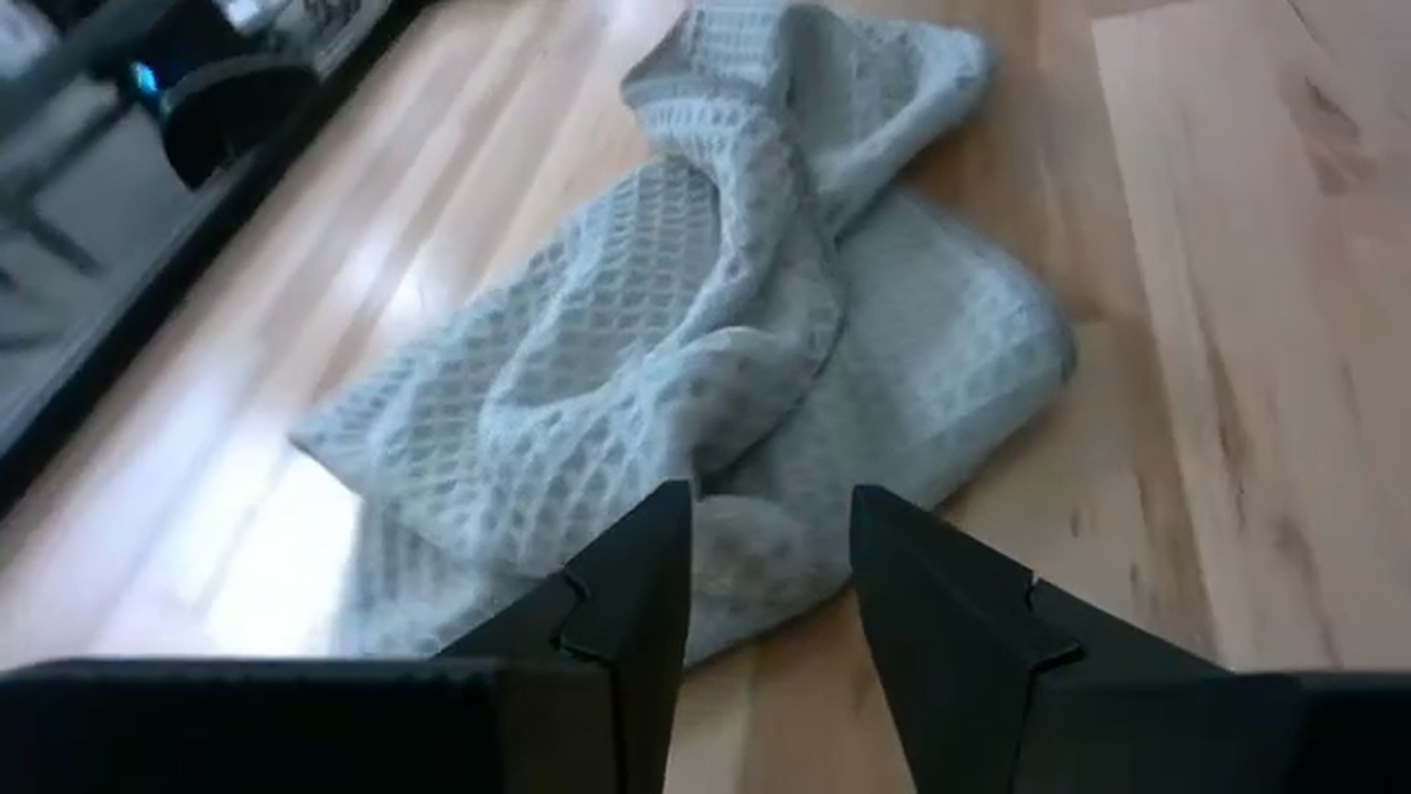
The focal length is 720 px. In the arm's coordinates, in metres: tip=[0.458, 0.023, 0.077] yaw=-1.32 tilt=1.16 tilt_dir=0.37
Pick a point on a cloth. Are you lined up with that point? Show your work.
Cloth: at (761, 338)
Going straight down, the gripper lands at: (840, 701)
Gap right in the image ~ -0.005 m
Gap up in the image ~ 0.081 m
Image right, in the arm's axes = (cos(yaw), sin(yaw)) = (cos(-1.32), sin(-1.32)) = (0.248, -0.969)
Image up, in the arm's axes = (-sin(yaw), cos(yaw)) = (0.969, 0.248)
Move = gap right * image right + gap up * image up = -0.005 * (0.248, -0.969) + 0.081 * (0.969, 0.248) = (0.077, 0.025) m
Goal = tip + move = (0.458, 0.023) + (0.077, 0.025) = (0.535, 0.048) m
Distance to move = sqrt(0.077**2 + 0.025**2) = 0.081 m
Lined up (within 0.02 m)? 0.081 >= 0.02, so no
